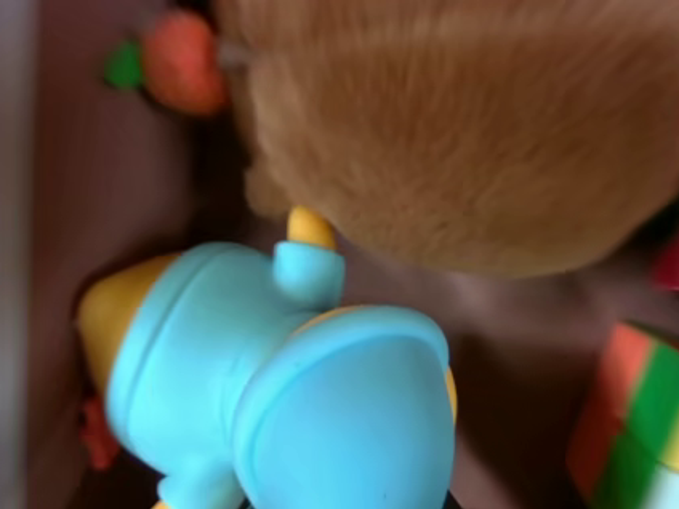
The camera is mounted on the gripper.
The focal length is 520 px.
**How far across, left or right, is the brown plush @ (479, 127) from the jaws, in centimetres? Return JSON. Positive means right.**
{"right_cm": 2.1}

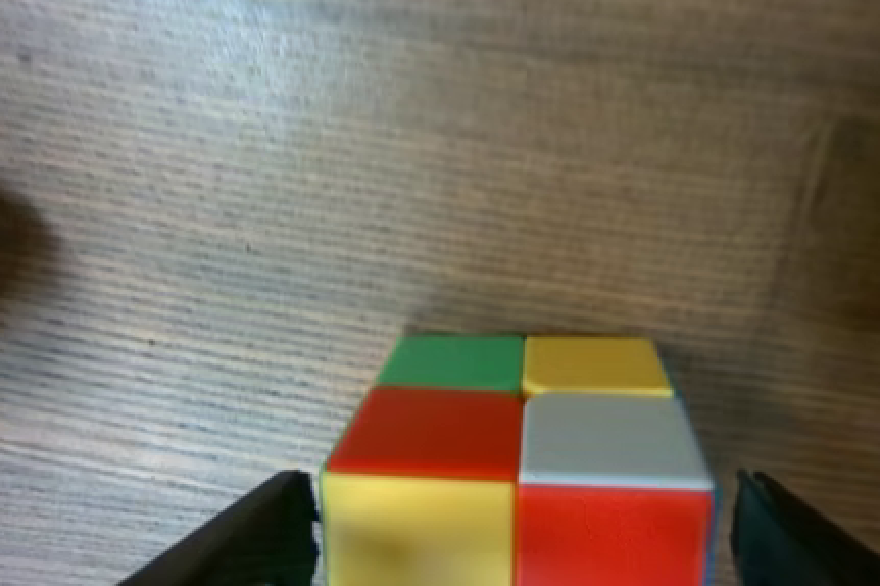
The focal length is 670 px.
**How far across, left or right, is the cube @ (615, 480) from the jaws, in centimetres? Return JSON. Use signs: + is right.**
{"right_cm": 1.2}

